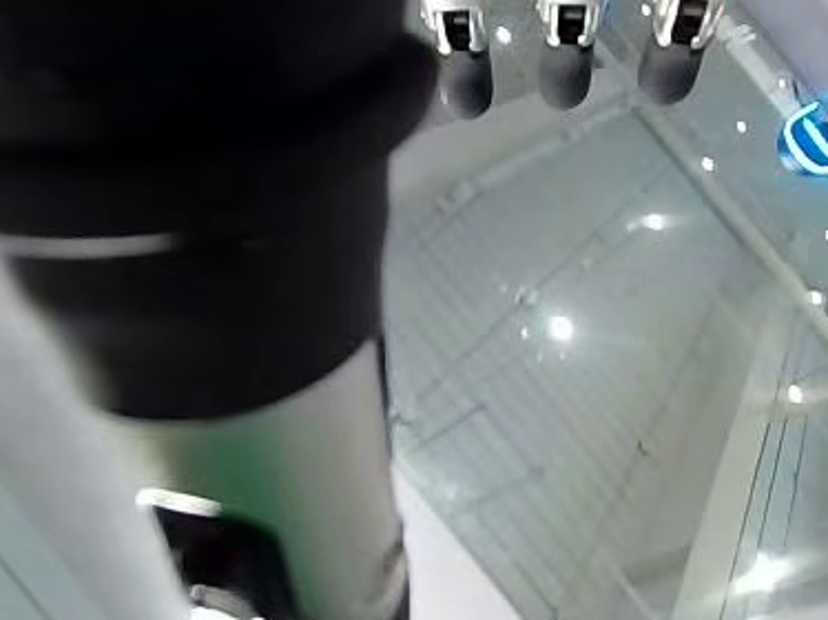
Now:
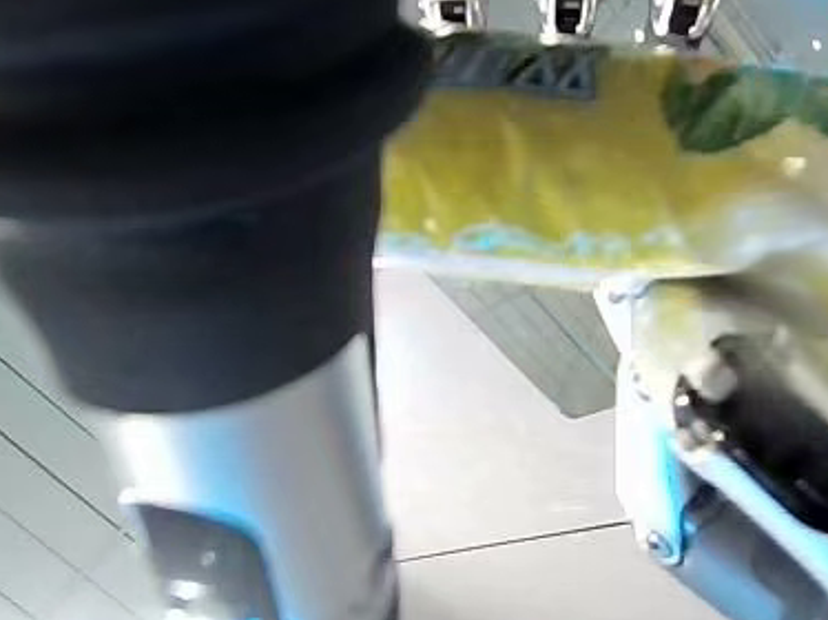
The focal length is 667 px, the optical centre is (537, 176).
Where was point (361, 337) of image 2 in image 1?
on the gripper
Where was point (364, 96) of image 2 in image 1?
on the gripper
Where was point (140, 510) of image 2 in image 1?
on the gripper
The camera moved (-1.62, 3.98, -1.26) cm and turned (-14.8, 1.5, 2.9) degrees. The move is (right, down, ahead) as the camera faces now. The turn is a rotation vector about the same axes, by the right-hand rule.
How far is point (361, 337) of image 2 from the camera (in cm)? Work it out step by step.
Match in image 1: it moves with the camera, so can't triangulate
Estimated depth ≈ 7.2 cm
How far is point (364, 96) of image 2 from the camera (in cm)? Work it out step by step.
Match in image 1: it moves with the camera, so can't triangulate
Estimated depth ≈ 6.0 cm
